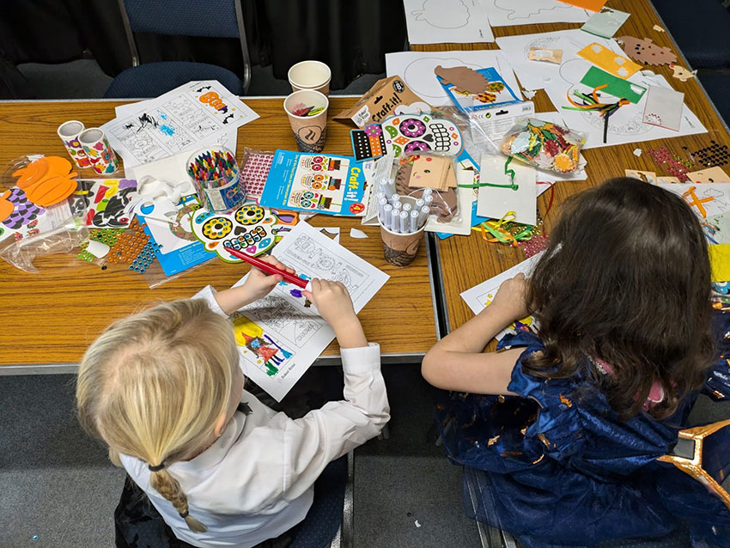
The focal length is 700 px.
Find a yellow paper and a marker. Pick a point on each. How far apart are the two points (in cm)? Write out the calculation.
Yellow paper: pixel (609, 60), depth: about 153.4 cm
Marker: pixel (270, 268), depth: about 113.4 cm
Offset across the image: about 82.5 cm
Depth offset = 153.4 - 113.4 = 40.0 cm
Straight-line distance = sqrt(offset across the image^2 + depth offset^2) = sqrt(82.5^2 + 40.0^2) = 91.7 cm
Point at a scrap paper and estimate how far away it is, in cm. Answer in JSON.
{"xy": [288, 316], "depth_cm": 117.4}
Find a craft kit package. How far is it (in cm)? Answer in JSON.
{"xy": [544, 145], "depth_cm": 135.3}
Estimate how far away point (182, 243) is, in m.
1.24
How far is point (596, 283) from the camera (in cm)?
96.1
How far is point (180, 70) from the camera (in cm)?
179.7
